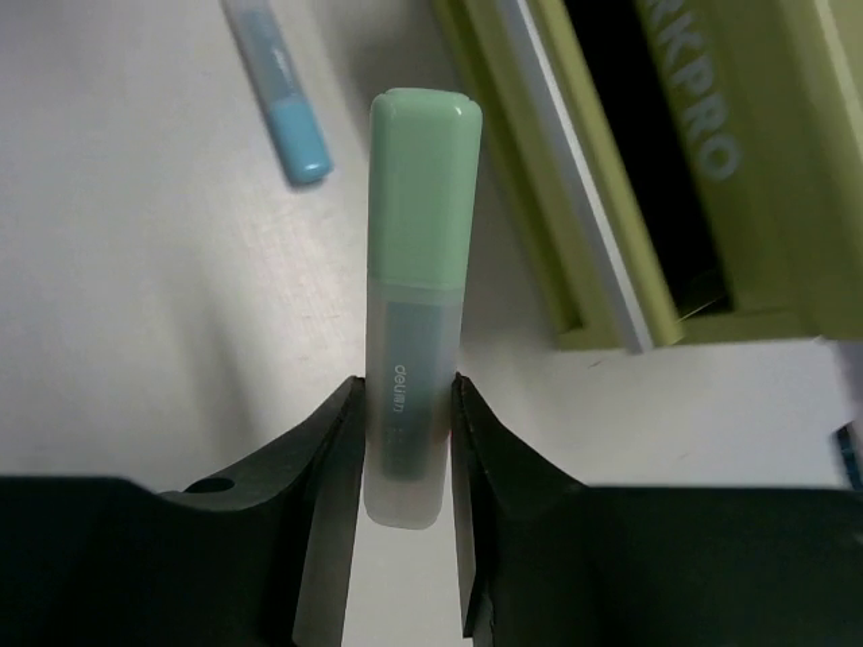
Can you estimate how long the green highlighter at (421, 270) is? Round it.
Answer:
4 in
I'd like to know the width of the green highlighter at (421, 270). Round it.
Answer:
1 in
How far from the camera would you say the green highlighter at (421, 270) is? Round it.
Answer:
5 in
